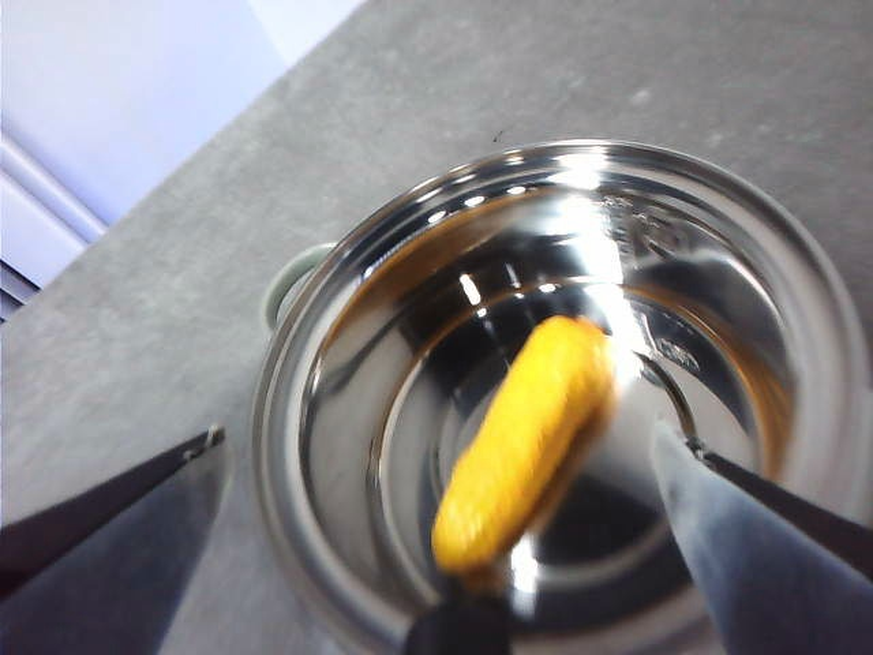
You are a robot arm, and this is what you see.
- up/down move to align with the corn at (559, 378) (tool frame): down: 53 millimetres
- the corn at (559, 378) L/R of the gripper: right
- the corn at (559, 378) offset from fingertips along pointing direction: 139 millimetres
